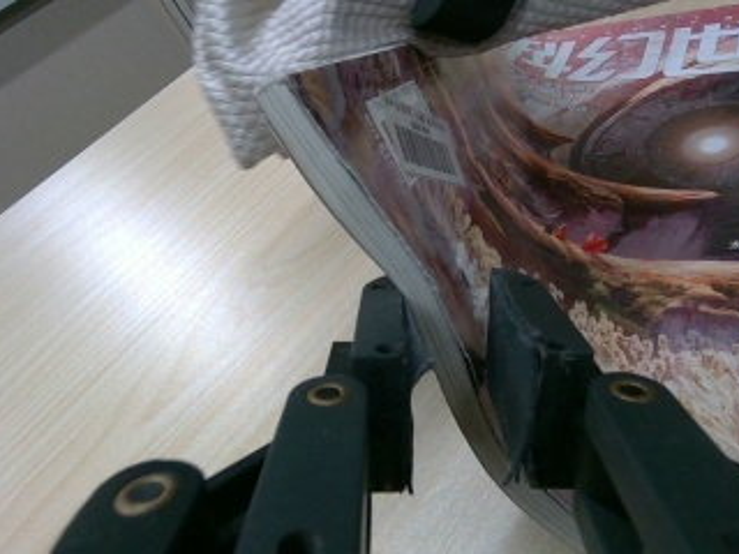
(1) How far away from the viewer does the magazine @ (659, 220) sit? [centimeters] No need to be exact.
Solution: Approx. 17 cm
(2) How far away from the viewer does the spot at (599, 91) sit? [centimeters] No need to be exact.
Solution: Approx. 23 cm
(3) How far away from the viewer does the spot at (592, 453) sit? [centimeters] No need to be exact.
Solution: Approx. 7 cm
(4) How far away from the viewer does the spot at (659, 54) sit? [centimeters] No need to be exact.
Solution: Approx. 24 cm
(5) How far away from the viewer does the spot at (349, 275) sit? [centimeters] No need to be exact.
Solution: Approx. 23 cm
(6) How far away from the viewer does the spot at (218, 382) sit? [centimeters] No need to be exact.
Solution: Approx. 22 cm
